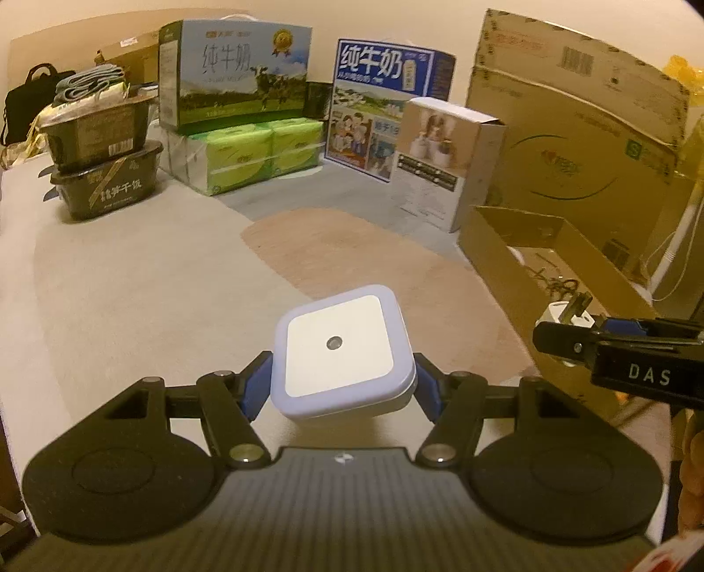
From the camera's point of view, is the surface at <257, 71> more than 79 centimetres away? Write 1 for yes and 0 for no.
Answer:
0
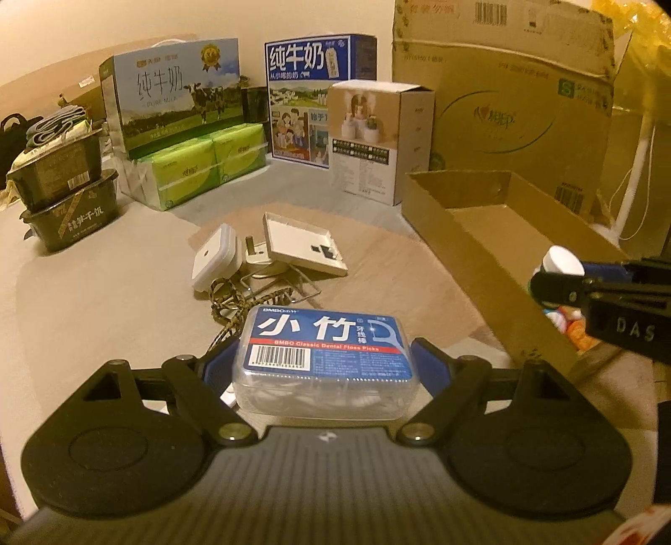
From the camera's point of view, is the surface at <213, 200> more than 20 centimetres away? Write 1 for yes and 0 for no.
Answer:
1
